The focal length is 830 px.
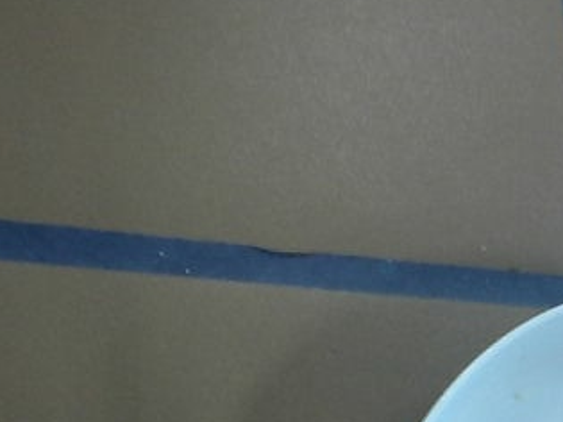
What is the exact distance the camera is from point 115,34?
0.217 meters

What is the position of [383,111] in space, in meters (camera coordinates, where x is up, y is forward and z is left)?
(0.027, 0.232, -0.028)

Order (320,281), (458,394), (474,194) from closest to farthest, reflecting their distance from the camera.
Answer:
1. (458,394)
2. (320,281)
3. (474,194)

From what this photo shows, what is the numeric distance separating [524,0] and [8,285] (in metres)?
0.173

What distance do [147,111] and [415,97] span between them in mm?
76

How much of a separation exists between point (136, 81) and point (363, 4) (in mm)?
71

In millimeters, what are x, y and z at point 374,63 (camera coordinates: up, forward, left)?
(41, 236, -26)

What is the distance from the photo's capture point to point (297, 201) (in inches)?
8.48

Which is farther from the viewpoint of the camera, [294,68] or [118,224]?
[294,68]

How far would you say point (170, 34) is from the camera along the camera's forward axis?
0.221 meters

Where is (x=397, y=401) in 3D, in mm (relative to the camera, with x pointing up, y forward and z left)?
(-48, 205, -29)

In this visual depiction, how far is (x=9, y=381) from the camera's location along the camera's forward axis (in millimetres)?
181

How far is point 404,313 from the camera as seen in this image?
0.699 feet

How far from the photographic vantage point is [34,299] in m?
0.188

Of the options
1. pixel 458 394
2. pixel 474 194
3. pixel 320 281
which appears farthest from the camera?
pixel 474 194

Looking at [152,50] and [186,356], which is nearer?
[186,356]

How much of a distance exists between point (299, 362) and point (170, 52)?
0.283ft

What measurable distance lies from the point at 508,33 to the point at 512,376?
112 millimetres

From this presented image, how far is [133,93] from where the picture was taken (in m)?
0.213

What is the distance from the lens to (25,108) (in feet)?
0.667

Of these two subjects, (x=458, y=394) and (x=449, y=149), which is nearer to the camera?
(x=458, y=394)

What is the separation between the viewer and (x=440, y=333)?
8.44 inches

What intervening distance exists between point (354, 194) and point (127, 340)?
0.071 meters
